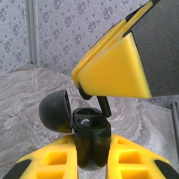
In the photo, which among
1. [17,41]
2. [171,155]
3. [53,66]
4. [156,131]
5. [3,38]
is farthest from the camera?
[53,66]

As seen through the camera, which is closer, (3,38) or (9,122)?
(9,122)

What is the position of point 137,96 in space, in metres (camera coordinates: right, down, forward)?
(0.024, 0.003, 0.073)

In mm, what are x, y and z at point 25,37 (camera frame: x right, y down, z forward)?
(-322, -263, 726)

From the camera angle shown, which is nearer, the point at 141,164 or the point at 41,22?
the point at 141,164

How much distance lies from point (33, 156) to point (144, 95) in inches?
2.39

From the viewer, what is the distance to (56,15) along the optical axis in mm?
674

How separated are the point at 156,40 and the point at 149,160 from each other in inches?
2.11

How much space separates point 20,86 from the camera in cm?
57.7

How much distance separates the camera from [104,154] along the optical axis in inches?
3.10

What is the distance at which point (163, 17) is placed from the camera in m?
0.064

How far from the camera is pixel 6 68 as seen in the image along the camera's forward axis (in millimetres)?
673

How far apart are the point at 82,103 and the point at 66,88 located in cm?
11.1

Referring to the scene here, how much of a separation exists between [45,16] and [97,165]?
75.6 centimetres

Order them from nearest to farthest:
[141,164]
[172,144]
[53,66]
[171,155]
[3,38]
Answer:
[141,164] → [171,155] → [172,144] → [3,38] → [53,66]

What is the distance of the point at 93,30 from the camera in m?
0.646

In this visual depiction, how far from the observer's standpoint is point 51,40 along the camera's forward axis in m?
0.741

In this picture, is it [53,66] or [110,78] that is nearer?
[110,78]

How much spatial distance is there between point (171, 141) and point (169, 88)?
0.462 meters

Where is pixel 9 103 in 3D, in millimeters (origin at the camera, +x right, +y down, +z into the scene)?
(-269, 46, 485)

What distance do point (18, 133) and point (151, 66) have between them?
0.413 m

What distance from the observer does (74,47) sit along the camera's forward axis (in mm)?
715

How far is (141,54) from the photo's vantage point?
0.218 feet
